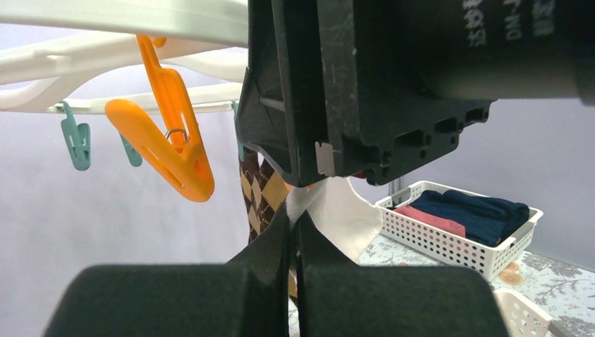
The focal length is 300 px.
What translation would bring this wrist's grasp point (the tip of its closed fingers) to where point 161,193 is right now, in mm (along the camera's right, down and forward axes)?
(-239, 19, 375)

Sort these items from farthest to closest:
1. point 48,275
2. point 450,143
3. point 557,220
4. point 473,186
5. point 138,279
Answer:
point 473,186
point 557,220
point 48,275
point 450,143
point 138,279

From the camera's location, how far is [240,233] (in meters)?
0.64

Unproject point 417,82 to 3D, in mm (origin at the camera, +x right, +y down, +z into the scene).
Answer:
(31, -23, 78)

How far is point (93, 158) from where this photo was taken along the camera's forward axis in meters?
0.46

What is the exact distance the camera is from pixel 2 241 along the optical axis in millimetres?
408

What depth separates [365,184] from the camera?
0.89 m

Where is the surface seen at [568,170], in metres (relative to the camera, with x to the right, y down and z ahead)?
(0.561, -0.003, 0.620)

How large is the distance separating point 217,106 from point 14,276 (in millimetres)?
398

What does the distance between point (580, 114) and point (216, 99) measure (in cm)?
69.5

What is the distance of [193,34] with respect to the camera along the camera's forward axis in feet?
0.34

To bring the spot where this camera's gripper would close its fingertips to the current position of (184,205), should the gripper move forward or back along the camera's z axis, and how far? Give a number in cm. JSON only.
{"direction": "forward", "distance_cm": 40.4}

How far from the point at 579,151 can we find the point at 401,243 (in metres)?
0.40

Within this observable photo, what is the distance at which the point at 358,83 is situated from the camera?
66 millimetres

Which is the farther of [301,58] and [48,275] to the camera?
[48,275]

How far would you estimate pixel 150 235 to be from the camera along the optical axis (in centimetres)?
52.5

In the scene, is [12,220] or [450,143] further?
[12,220]

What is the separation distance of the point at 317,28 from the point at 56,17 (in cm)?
8.0

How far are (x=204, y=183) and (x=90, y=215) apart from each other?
0.43 m

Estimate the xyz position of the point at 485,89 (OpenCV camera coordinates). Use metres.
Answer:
(0.045, -0.020, 0.072)

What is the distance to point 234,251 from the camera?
634 millimetres

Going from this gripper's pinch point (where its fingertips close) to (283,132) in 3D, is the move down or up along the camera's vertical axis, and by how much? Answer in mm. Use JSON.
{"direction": "up", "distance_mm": 35}

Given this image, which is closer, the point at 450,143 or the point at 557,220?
the point at 450,143

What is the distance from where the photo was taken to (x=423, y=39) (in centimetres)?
6.8

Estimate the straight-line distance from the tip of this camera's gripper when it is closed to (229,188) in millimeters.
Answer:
476

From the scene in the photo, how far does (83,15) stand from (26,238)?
1.578 feet

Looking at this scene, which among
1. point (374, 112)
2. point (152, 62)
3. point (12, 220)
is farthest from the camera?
point (12, 220)
